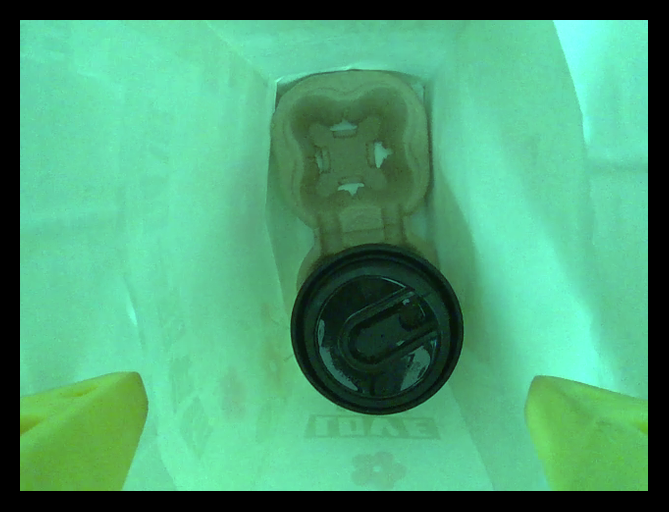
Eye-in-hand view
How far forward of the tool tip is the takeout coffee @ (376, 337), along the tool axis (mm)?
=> I'd say 82 millimetres.
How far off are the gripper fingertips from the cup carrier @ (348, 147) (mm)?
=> Around 244 millimetres to the cup carrier @ (348, 147).
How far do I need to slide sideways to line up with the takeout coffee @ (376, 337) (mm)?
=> About 20 millimetres right.
